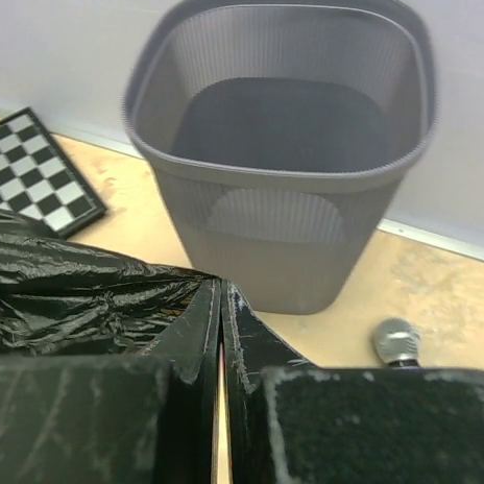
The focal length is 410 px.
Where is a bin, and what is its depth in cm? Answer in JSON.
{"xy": [281, 102], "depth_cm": 50.4}
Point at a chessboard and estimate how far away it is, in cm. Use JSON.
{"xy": [9, 166], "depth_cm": 68.6}
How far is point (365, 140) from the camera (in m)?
0.47
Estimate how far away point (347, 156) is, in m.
0.51
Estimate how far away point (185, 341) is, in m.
0.09
